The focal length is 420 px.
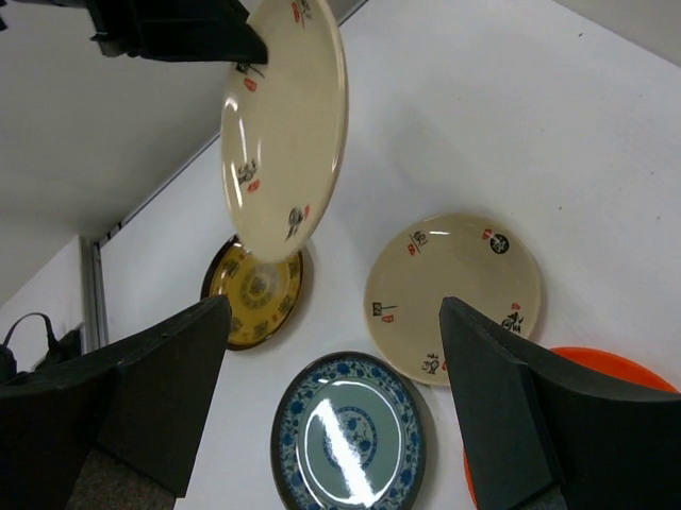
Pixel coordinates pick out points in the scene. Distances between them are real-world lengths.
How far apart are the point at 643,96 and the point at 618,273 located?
0.162m

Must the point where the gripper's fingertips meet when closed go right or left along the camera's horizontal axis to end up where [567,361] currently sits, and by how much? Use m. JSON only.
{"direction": "right", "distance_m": 0.053}

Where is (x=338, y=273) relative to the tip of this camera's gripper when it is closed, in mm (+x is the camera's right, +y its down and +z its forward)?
(-5, 3, 286)

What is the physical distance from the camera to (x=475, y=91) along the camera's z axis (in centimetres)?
43.8

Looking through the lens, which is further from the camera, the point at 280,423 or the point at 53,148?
the point at 53,148

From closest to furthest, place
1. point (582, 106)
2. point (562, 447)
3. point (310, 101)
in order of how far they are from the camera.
1. point (562, 447)
2. point (310, 101)
3. point (582, 106)

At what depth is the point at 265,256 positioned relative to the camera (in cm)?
24.9

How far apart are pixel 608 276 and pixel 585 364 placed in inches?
2.81

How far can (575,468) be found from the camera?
2.49 inches

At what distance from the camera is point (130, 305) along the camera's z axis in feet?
1.960

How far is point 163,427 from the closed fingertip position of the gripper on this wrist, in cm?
6.8

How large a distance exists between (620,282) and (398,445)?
0.700 feet

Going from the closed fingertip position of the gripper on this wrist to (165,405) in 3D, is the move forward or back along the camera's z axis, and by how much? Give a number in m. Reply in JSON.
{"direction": "back", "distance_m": 0.050}

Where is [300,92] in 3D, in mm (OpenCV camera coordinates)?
(-29, -92, 242)

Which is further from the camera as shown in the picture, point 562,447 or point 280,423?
point 280,423

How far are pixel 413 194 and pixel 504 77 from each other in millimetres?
155

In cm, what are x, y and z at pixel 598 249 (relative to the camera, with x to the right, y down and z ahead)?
(19.5, -0.2, 32.4)

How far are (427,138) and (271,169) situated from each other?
232mm

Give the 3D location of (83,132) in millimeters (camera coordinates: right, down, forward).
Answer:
(-397, -179, 616)

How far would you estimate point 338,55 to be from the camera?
196mm

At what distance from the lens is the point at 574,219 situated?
342 mm

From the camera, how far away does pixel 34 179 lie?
2.090 feet

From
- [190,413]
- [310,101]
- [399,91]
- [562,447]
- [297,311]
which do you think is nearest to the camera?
[562,447]

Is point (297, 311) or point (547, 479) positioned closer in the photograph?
point (547, 479)

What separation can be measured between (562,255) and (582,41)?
22.2 cm

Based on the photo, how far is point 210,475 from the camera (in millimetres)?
421

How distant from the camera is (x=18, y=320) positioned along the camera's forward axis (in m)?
0.725
